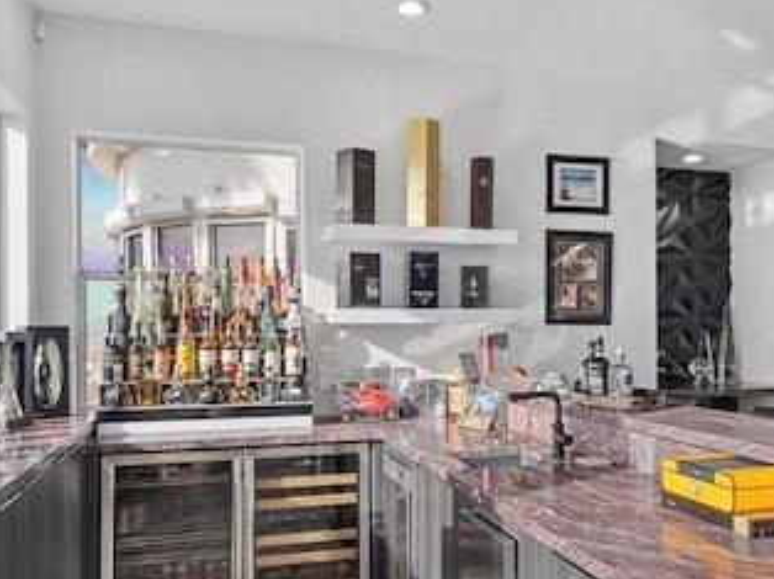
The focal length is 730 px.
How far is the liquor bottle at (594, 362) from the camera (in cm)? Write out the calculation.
Edges: (597, 337), (596, 396)
True size ≈ 29.1 cm
Apparent size = √((597 − 596)² + (396 − 337)²) = 59 px
Distance from the camera = focal length × true size ÷ apparent size = 730 × 29.1 ÷ 59 = 360.1 cm
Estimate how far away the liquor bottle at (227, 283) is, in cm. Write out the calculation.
Edges: (226, 257), (226, 316)
True size ≈ 27.4 cm
Apparent size = 316 − 257 = 59 px
Distance from the camera = focal length × true size ÷ apparent size = 730 × 27.4 ÷ 59 = 339.0 cm
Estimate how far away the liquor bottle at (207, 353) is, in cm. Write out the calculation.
Edges: (209, 319), (209, 380)
True size ≈ 27.5 cm
Apparent size = 380 − 319 = 61 px
Distance from the camera = focal length × true size ÷ apparent size = 730 × 27.5 ÷ 61 = 329.1 cm
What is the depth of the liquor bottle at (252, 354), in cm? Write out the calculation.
Edges: (250, 336), (250, 378)
True size ≈ 19.4 cm
Apparent size = 378 − 336 = 42 px
Distance from the camera = focal length × true size ÷ apparent size = 730 × 19.4 ÷ 42 = 337.2 cm
